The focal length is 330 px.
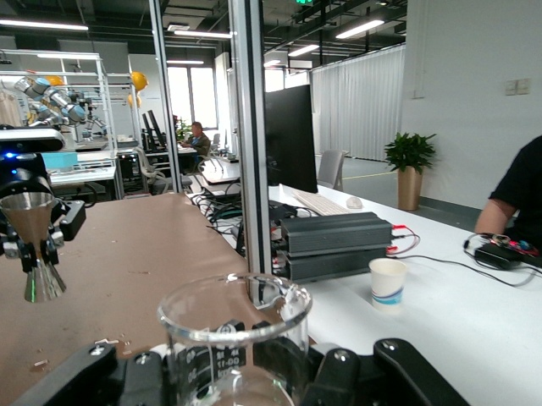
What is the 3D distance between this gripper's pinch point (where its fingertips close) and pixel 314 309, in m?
0.506

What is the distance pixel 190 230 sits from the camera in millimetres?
1106

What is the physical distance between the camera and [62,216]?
1.429ft

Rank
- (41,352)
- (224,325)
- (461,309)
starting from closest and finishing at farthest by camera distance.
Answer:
(224,325)
(41,352)
(461,309)

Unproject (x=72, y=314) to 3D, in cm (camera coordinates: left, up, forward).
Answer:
(39.6, -21.7, 64.1)

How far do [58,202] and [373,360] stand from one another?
0.453 meters

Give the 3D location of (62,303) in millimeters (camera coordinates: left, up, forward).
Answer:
(442, -208, 681)

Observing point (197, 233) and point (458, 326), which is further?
point (197, 233)

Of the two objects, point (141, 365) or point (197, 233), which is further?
point (197, 233)

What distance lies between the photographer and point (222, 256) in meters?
0.878

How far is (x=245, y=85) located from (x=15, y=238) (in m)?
0.382

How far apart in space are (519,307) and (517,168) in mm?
610

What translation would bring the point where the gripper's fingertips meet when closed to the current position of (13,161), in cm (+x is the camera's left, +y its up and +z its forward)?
(28.2, 10.9, 20.3)

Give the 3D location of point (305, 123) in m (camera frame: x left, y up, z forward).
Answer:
(-0.093, 0.234, 0.940)

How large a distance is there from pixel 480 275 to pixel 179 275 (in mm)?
700

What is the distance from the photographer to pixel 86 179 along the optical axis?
2460 mm

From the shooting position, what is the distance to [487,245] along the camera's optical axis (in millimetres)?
831

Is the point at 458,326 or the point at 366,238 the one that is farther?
the point at 366,238

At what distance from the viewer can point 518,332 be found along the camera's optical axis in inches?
21.56

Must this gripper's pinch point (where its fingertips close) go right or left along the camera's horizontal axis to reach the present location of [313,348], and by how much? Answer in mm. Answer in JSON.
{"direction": "right", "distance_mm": 27}

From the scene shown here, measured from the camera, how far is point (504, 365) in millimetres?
478

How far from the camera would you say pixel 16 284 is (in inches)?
30.34

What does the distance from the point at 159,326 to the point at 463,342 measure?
1.703 ft

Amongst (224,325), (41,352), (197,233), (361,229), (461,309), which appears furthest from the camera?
(197,233)

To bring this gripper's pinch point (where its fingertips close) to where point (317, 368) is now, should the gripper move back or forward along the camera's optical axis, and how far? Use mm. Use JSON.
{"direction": "back", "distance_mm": 50}

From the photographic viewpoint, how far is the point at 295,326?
0.359 ft
